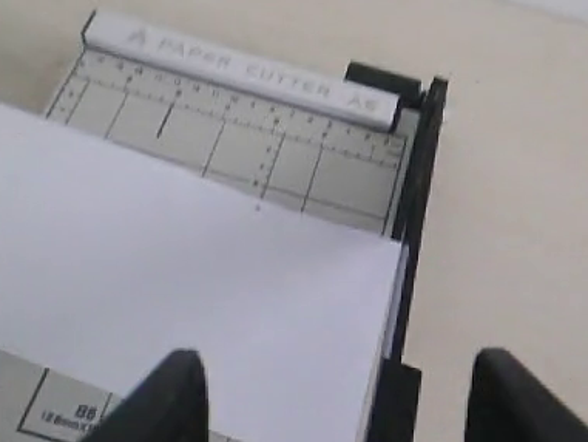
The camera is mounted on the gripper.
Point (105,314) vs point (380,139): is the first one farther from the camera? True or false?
False.
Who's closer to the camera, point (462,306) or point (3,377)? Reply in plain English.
Point (3,377), it seems.
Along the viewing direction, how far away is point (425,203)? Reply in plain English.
About 35.4 cm from the camera.
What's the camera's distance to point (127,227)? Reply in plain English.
Close to 35.3 cm.
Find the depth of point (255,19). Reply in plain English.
Maybe 47.1 cm.
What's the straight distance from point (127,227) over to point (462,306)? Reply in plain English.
Looks like 17.0 cm.
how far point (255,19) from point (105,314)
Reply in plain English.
Best guess: 22.2 cm.
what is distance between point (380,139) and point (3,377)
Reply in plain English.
Approximately 20.3 cm.
